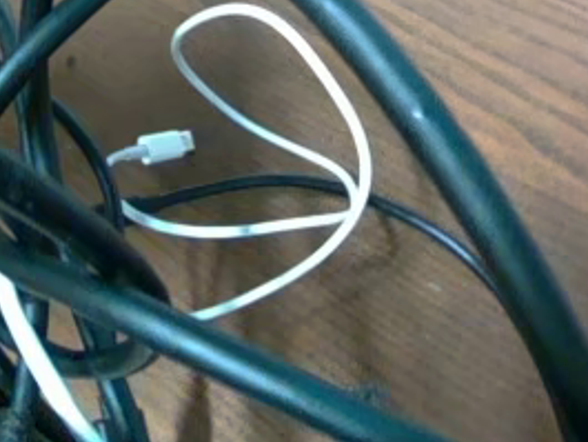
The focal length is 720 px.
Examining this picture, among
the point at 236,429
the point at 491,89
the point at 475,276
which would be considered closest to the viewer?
the point at 236,429

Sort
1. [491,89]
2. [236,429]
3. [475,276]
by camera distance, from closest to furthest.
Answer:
[236,429] → [475,276] → [491,89]

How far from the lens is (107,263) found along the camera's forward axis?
3.16 inches

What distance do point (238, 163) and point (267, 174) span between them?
13mm

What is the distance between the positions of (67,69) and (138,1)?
48 mm

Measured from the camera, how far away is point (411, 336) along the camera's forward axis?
229 millimetres

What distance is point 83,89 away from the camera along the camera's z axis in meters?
0.29

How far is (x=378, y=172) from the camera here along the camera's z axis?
0.26m

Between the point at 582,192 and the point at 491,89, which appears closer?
the point at 582,192

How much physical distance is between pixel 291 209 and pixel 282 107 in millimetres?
47

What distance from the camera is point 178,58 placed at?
0.29 meters

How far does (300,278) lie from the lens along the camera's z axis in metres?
0.24

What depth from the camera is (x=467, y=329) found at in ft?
0.76

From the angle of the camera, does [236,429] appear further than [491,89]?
No

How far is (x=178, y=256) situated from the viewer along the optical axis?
0.25m

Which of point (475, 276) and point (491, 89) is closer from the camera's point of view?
point (475, 276)

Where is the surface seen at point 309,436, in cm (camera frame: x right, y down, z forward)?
(0.4, 6.3, 21.3)

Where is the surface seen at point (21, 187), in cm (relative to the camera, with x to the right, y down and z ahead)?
(-2.9, -0.4, 7.3)

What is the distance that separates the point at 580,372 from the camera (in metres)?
0.07

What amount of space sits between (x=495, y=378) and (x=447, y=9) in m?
0.16

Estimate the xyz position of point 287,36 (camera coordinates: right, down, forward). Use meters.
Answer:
(-0.004, -0.075, 0.296)

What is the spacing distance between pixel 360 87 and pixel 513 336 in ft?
0.36

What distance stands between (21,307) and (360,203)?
16.4 cm
